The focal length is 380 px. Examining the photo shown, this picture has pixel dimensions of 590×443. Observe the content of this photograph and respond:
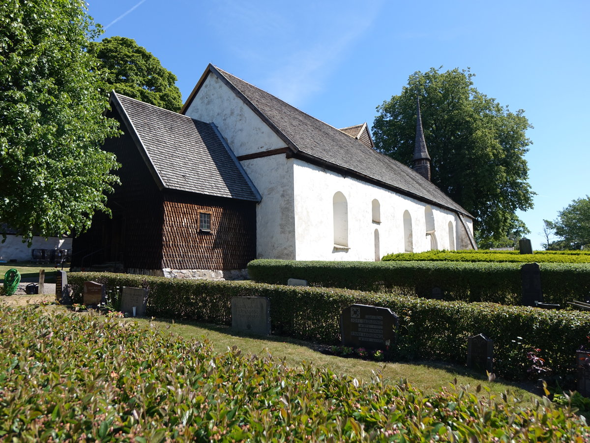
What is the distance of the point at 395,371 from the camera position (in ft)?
19.3

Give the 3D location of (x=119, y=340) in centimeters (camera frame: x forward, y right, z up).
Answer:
(399, -183, -124)

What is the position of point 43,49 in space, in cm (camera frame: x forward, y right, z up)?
(1112, -732, 498)

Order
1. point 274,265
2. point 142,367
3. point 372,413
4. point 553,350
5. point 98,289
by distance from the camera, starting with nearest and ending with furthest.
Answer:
point 372,413 < point 142,367 < point 553,350 < point 98,289 < point 274,265

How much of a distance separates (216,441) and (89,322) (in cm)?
349

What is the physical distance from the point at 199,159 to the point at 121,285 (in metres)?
7.02

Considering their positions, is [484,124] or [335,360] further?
[484,124]

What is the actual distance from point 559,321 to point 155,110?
1718 cm

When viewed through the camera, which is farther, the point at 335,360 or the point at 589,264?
the point at 589,264

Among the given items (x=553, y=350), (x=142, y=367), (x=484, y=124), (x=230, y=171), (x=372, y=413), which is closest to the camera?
(x=372, y=413)

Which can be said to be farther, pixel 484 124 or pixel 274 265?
pixel 484 124

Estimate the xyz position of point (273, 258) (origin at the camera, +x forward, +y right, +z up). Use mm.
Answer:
(16578, -926, -1587)

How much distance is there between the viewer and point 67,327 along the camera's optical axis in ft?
14.4

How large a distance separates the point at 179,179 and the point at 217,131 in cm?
584

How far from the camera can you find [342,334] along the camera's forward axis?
7285 mm

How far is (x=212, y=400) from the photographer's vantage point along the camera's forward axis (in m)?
2.42

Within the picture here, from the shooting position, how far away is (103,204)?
52.4ft

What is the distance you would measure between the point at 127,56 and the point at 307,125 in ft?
54.3

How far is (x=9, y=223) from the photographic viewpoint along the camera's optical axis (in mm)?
12297

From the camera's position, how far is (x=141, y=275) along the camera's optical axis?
12.1 metres

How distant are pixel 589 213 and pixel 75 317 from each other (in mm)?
79870

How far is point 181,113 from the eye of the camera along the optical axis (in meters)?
21.0

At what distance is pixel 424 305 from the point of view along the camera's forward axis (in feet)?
22.1
